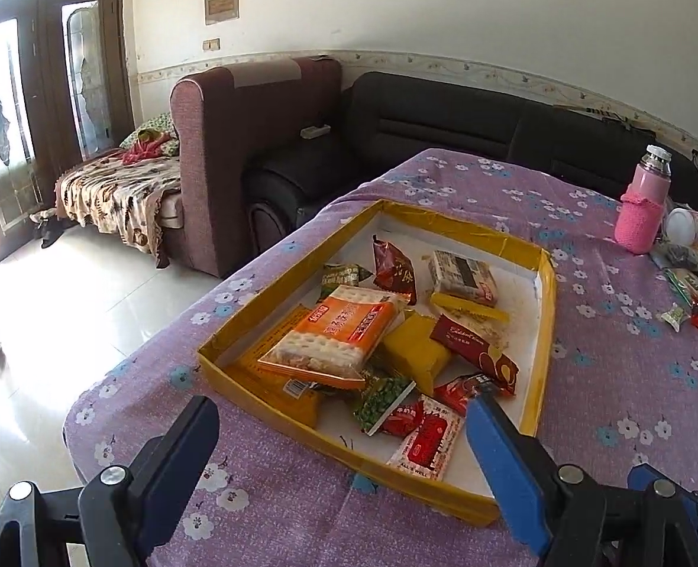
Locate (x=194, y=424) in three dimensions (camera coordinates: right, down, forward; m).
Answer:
(-0.044, 0.040, 0.093)

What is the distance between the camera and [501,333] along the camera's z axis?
327mm

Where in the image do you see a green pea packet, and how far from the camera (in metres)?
(383, 404), 0.240 metres

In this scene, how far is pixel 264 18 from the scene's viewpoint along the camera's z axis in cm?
182.0

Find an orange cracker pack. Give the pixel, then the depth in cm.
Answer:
(336,337), 24.4 cm

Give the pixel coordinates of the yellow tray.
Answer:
(547, 328)

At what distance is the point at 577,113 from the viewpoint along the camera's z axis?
4.373 feet

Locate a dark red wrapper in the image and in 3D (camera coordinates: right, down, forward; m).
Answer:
(471, 343), at (0.100, 0.048, 0.284)

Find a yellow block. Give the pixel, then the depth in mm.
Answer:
(415, 355), 265 mm

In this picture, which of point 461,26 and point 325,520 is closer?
point 325,520

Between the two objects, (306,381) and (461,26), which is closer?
(306,381)

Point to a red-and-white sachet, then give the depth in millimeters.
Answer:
[426,439], 225 millimeters

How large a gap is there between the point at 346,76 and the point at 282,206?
100.5 centimetres

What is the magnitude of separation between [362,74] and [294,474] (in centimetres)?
205.8

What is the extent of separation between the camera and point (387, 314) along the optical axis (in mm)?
276

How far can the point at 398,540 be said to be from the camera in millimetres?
177

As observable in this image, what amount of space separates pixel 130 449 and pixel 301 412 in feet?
0.426

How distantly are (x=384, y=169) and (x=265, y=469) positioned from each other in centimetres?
158.5

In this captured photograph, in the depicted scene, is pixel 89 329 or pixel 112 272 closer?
pixel 89 329

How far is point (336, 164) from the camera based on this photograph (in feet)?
5.074

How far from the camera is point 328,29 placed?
5.663ft

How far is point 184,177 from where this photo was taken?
1.357m

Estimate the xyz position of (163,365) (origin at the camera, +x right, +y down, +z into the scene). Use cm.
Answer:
(-15.5, 6.7, 27.1)
